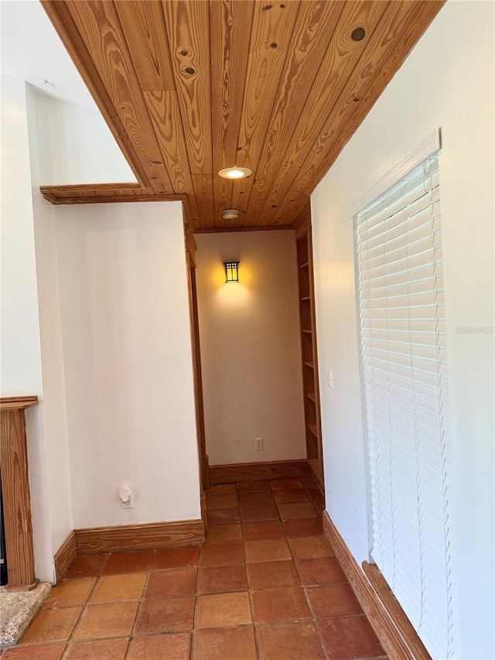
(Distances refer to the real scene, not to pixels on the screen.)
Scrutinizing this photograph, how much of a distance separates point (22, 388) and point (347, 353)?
1.82 metres

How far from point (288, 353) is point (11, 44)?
9.61ft

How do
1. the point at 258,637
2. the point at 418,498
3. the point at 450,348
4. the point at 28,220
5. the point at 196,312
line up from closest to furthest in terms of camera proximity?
the point at 450,348, the point at 418,498, the point at 258,637, the point at 28,220, the point at 196,312

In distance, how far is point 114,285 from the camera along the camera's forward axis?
2.61m

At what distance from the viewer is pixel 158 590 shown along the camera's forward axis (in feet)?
7.20

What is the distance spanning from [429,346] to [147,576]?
2117mm

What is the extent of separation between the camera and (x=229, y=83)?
54.8 inches

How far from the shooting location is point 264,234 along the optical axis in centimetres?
379

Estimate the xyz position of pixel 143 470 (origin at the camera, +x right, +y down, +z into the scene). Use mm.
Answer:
(-694, 939, 2639)

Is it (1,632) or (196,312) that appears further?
(196,312)

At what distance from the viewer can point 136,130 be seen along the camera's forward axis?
67.4 inches

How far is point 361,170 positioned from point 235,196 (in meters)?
1.20

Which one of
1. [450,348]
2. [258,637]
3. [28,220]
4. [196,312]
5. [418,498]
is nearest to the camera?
[450,348]

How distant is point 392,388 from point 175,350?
1503mm

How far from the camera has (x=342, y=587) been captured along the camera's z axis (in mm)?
2143

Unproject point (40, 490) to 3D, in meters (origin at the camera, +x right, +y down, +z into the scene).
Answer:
(-1.18, 0.91, 2.26)

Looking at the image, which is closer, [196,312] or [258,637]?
[258,637]

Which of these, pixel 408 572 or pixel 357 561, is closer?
pixel 408 572

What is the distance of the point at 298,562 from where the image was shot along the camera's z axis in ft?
7.86

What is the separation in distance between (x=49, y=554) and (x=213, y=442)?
1733mm

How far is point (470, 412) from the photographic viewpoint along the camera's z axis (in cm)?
105

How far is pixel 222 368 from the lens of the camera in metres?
3.79

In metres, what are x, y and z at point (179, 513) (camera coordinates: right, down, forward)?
(-0.46, 1.24, 2.67)
